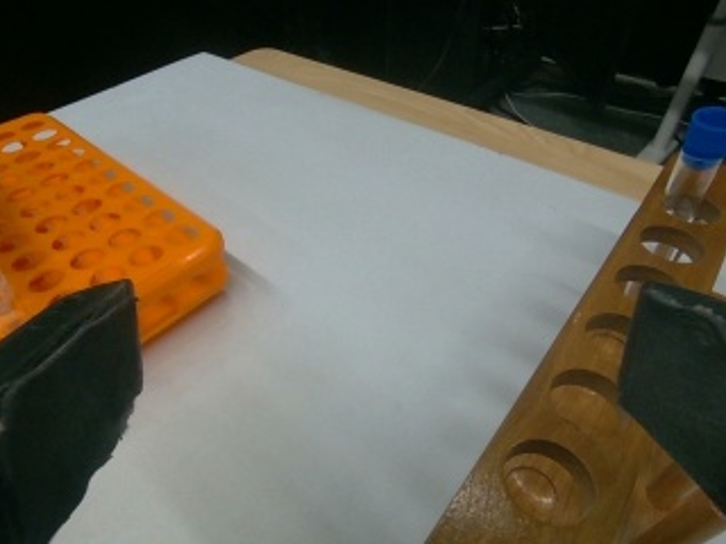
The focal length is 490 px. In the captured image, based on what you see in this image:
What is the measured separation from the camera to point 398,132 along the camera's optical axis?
0.44m

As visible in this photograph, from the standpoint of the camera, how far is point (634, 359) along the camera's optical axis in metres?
0.09

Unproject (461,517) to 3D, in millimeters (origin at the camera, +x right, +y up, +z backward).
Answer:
(24, -62, -125)

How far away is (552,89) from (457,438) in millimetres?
2011

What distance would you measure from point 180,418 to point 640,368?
212 millimetres

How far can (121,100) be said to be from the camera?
0.50 metres

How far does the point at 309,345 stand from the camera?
270 millimetres

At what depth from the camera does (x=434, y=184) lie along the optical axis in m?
0.38

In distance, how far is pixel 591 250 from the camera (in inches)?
12.91

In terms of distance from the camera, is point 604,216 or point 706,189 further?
point 604,216

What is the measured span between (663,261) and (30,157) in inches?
15.03

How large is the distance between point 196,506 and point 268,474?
0.108ft

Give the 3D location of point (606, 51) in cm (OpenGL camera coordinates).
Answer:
(72.8, 66.4, -152.3)

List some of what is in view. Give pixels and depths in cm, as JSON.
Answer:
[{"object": "wooden rack", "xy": [577, 359], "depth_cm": 16.0}]

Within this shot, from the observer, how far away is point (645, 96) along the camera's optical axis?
6.248 feet

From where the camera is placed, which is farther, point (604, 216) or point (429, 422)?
point (604, 216)

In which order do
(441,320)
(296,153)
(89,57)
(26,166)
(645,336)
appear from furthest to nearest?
(89,57)
(296,153)
(26,166)
(441,320)
(645,336)

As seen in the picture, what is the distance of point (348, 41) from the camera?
155.7 centimetres
